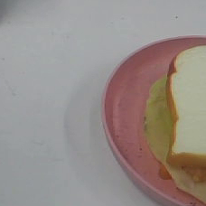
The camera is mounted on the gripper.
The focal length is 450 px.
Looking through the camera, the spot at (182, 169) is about 383 mm away.
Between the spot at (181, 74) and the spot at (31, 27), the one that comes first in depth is the spot at (181, 74).
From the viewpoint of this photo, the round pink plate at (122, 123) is 431 mm away.
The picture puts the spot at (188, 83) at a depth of 409 mm.
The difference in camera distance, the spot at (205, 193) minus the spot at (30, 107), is -73 mm.
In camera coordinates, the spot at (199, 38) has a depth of 477 mm.
